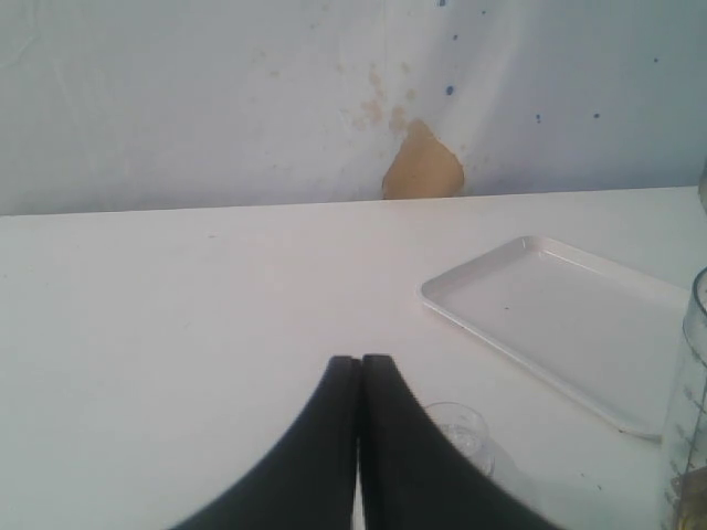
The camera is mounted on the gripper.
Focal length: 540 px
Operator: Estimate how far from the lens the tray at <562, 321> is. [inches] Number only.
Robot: 18.0
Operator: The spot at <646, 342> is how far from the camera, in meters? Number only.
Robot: 0.425
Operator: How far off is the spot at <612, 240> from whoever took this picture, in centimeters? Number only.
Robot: 58.1
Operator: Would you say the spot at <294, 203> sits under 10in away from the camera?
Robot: nope
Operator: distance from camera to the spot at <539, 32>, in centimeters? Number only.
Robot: 64.6
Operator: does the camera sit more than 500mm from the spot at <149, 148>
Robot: yep
